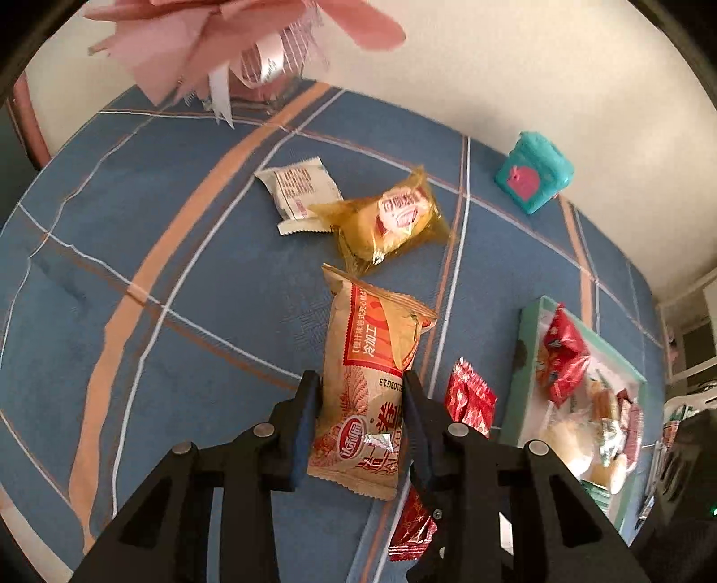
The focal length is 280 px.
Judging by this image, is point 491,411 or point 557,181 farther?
point 557,181

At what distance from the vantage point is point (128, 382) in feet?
0.453

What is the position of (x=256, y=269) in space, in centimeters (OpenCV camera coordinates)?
(-7.4, -2.8, 19.1)

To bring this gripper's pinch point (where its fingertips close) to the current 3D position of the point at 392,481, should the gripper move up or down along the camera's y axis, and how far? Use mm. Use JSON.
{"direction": "down", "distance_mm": 38}

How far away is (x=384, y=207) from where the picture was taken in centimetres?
18.3

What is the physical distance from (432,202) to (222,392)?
0.665 ft

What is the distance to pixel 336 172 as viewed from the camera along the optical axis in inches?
9.31

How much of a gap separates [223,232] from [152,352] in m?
0.107

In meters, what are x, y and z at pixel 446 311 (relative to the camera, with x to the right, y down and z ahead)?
(0.071, 0.002, 0.214)

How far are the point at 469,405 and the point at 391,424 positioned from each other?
0.080 m

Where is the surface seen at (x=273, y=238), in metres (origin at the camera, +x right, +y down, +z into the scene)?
(-0.065, -0.054, 0.202)

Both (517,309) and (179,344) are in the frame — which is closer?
(179,344)

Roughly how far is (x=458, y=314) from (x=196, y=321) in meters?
0.200

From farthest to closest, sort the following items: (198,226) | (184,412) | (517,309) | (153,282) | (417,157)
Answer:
(417,157) → (517,309) → (198,226) → (153,282) → (184,412)

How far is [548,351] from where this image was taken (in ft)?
0.639

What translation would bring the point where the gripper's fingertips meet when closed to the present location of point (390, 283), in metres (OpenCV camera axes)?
(0.025, -0.054, 0.080)

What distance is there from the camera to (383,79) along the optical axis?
29.3 cm

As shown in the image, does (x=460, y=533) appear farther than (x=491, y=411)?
No

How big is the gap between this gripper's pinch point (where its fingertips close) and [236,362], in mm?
86

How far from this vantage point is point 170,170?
0.202 m

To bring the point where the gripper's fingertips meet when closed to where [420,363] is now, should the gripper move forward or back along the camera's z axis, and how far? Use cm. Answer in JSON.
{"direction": "forward", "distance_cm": 6.4}

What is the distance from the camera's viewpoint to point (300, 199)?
0.658 feet

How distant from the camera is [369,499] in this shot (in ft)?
0.501

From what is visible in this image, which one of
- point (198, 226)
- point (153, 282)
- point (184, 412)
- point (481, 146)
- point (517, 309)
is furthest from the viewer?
point (481, 146)

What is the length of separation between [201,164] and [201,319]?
6.35 inches

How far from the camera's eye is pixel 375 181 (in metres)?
0.243
